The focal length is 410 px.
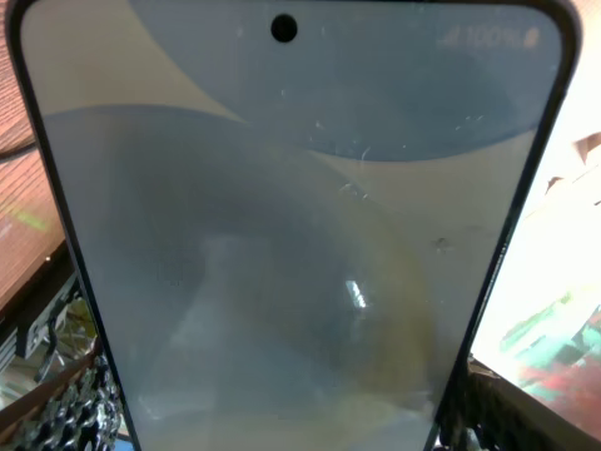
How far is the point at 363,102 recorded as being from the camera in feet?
0.18

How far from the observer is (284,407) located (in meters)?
0.09

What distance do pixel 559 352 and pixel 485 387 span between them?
148.5cm

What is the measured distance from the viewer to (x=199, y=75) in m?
0.05

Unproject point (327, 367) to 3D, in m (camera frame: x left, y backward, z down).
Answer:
(-0.005, -0.080, 0.028)

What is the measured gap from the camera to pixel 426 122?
0.187 ft

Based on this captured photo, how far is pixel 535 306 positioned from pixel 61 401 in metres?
1.33

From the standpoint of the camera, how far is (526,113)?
0.06 meters

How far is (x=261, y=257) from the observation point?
0.07 metres

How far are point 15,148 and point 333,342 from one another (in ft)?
0.77

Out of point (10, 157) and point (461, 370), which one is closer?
point (461, 370)

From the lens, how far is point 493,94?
0.181 ft

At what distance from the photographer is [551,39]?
5.2cm

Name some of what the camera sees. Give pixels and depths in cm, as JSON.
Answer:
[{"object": "phone", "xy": [286, 226], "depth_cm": 6.6}]

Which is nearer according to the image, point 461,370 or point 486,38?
point 486,38

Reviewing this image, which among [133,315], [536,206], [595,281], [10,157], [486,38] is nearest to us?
[486,38]

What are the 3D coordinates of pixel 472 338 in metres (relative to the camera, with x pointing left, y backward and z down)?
(-0.032, -0.077, 0.021)

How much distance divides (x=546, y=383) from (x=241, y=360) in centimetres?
166.6
